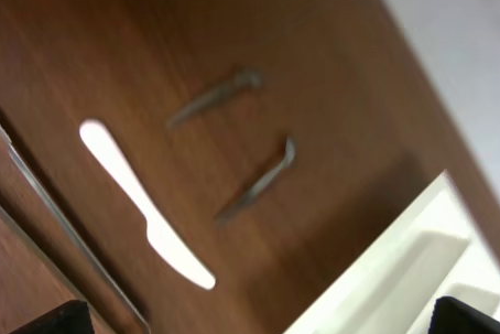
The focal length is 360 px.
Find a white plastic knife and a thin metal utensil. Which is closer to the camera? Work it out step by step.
White plastic knife: pixel (166, 241), depth ≈ 30.6 cm
Thin metal utensil: pixel (259, 186), depth ≈ 36.5 cm
Compare the depths: 30.6 < 36.5
Closer: white plastic knife
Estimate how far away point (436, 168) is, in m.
0.521
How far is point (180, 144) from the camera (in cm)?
33.5
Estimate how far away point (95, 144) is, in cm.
29.8
